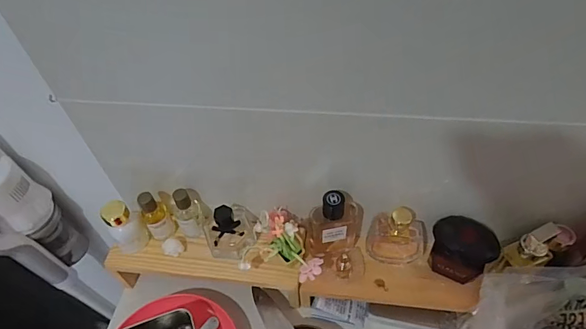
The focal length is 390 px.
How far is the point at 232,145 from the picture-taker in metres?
0.576

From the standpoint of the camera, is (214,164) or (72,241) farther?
(72,241)

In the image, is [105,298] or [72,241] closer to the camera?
[72,241]

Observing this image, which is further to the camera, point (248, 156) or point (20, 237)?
point (20, 237)

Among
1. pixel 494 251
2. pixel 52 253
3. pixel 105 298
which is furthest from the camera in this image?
pixel 105 298

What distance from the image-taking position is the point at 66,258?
0.770 m

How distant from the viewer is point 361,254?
599mm

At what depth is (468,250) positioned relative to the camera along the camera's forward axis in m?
0.514

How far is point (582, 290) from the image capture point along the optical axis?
0.449 m

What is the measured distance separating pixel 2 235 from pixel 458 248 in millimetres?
704

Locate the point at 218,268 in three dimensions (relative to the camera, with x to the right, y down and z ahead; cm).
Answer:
(-11.1, 15.6, 58.9)

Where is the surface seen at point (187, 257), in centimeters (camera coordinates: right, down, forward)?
(-16.0, 14.0, 59.3)

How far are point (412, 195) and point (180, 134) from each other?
34.1 centimetres

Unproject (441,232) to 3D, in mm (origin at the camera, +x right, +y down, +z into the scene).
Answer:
(202, 92, 531)

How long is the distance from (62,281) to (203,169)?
41.7 centimetres

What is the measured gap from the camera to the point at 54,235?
71.6 cm

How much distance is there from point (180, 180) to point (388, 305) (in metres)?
0.371

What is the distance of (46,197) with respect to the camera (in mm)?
679

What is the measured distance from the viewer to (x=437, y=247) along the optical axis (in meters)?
0.539

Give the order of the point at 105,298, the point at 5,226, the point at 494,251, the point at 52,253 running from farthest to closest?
the point at 105,298 > the point at 52,253 > the point at 5,226 > the point at 494,251

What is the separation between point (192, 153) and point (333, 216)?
23.0cm

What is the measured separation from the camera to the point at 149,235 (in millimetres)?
616

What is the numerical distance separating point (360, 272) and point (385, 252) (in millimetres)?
50
